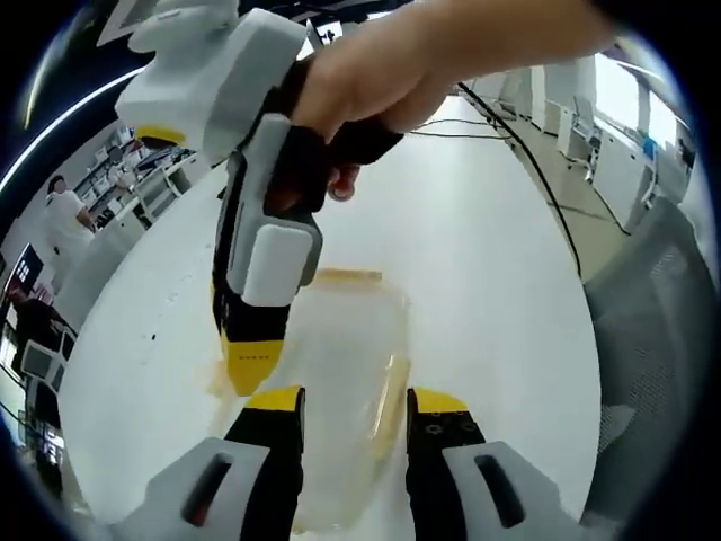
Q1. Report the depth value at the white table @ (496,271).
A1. 0.237 meters

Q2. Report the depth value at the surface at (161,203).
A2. 2.040 meters

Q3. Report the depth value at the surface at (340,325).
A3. 0.234 meters

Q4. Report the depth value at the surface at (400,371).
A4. 0.191 meters

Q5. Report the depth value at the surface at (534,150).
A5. 2.079 meters

